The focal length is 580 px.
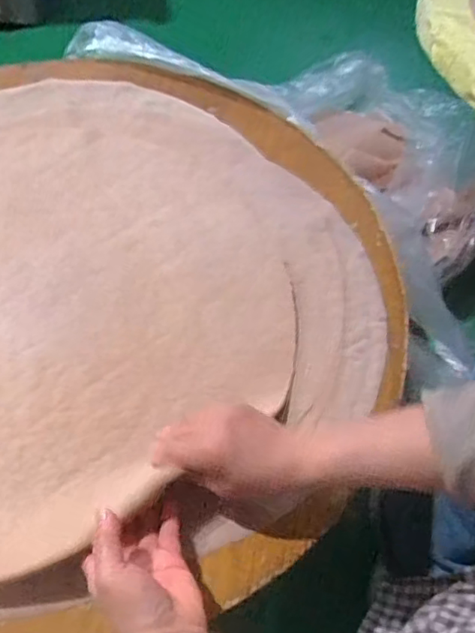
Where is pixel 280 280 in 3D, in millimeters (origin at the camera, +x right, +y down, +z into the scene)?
(46, -32, 649)

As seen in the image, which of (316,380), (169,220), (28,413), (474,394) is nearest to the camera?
(474,394)

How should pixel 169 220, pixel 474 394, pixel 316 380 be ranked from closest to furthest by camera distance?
pixel 474 394 < pixel 316 380 < pixel 169 220

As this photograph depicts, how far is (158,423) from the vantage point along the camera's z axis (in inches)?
20.99

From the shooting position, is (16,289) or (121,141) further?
(121,141)

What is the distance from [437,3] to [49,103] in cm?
52.8

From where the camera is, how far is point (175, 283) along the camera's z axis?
0.63 m

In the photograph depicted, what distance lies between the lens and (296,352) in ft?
1.96

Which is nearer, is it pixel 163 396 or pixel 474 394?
pixel 474 394

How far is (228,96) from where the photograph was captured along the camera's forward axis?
0.83 m

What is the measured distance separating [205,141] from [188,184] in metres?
0.08

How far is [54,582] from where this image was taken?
0.45 metres

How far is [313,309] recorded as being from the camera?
0.63 metres

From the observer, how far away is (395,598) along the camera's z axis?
23.85 inches

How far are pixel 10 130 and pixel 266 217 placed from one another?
13.48 inches

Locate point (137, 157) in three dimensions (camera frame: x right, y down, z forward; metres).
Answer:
(-0.123, -0.184, 0.740)

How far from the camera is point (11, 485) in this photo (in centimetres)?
48.2

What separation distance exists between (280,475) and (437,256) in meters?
0.61

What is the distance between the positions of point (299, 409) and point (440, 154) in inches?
27.80

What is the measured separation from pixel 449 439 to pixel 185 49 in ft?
5.30

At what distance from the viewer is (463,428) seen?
1.375 ft

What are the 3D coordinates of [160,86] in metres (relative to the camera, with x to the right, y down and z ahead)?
(-0.105, -0.295, 0.829)

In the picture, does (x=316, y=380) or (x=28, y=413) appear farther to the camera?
(x=316, y=380)
